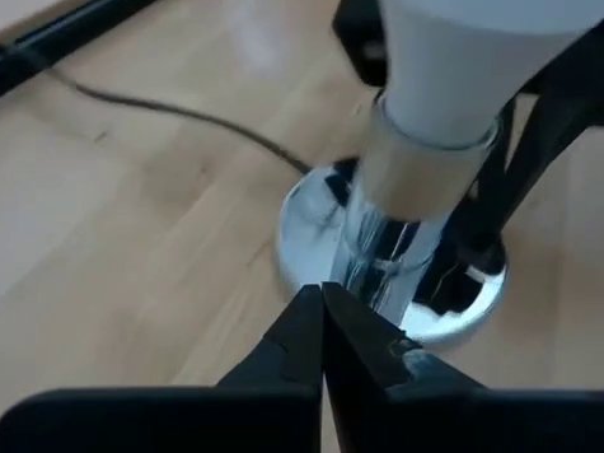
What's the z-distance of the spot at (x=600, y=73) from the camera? 16.5 centimeters
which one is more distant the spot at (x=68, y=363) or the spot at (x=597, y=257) the spot at (x=597, y=257)
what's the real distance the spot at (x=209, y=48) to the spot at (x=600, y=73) 24.5 centimeters
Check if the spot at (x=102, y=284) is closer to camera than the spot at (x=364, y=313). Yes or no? no
